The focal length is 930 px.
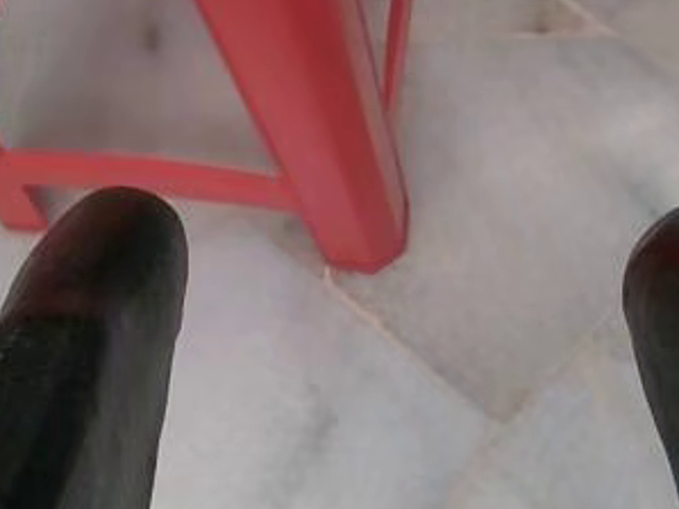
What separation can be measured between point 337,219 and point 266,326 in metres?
0.130

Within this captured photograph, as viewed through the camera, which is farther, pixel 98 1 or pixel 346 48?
pixel 98 1

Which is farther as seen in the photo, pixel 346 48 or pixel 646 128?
pixel 646 128

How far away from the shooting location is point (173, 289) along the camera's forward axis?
103 mm

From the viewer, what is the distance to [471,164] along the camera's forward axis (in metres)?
0.718

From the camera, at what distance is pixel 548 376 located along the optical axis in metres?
0.665

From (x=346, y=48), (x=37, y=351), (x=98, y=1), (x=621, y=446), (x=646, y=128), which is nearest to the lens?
(x=37, y=351)

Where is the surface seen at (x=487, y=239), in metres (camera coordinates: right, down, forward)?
(0.110, -0.011, 0.699)

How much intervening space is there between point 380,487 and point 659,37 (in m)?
0.417

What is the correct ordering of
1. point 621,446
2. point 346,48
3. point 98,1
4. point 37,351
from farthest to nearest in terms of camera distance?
point 98,1
point 621,446
point 346,48
point 37,351

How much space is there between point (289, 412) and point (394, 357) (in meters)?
0.086

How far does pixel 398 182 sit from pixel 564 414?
202 millimetres

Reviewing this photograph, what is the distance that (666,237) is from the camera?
0.100 meters

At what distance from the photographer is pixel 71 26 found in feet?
2.605

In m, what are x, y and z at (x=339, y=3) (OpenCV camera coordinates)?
(-0.001, -0.120, 0.437)

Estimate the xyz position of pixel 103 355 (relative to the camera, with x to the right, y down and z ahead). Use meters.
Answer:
(-0.018, 0.008, 0.071)

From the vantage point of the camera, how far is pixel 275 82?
45.1 cm

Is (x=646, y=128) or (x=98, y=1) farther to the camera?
(x=98, y=1)

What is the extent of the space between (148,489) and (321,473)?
581mm

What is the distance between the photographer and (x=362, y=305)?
694 millimetres

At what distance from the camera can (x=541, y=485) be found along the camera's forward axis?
25.33 inches

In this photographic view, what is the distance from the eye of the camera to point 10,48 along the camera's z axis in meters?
0.794

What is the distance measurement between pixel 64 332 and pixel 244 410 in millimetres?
620
